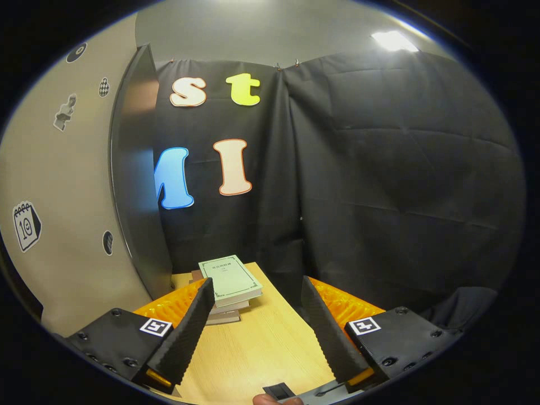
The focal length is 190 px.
> Point <176, 270> or point <149, 158>: which one is farther away from the camera?
(A) point <176, 270>
(B) point <149, 158>
A
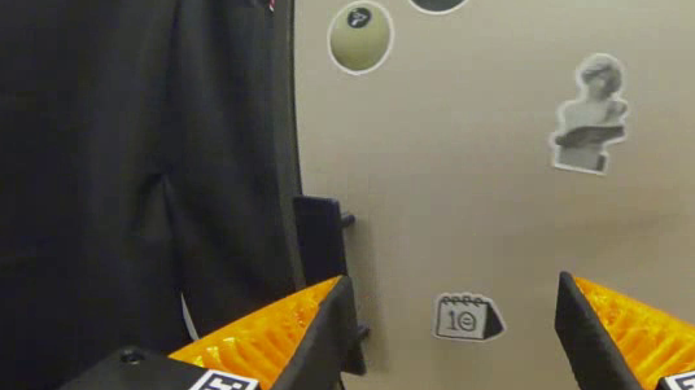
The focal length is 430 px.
> Point <173, 197> or point <479, 293>: which one is farther away from the camera?
(A) point <173, 197>
(B) point <479, 293>
A
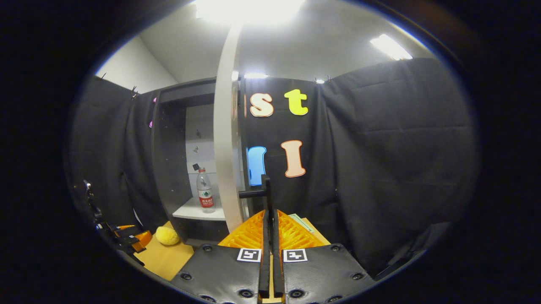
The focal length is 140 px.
> Point <360, 164> or point <317, 90>: which one is farther away from the camera?
(A) point <317, 90>
(B) point <360, 164>
A
